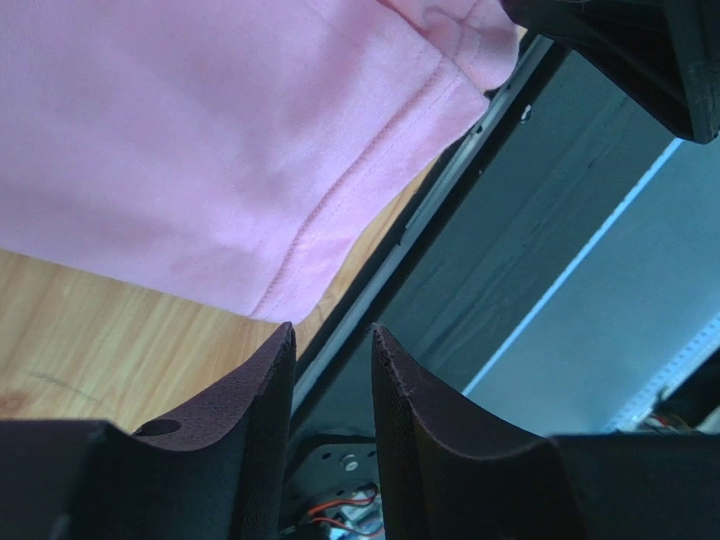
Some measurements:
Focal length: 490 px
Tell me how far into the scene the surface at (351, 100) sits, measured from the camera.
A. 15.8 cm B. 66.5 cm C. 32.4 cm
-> A
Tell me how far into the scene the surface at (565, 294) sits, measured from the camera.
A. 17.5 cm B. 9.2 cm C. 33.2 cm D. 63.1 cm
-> C
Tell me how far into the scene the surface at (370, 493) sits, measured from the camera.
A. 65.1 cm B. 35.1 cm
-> B
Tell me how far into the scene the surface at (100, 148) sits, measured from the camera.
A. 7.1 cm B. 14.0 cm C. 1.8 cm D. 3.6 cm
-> B
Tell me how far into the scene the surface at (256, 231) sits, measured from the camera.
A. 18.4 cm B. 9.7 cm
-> A
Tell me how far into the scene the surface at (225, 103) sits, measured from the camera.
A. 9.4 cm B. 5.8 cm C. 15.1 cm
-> C
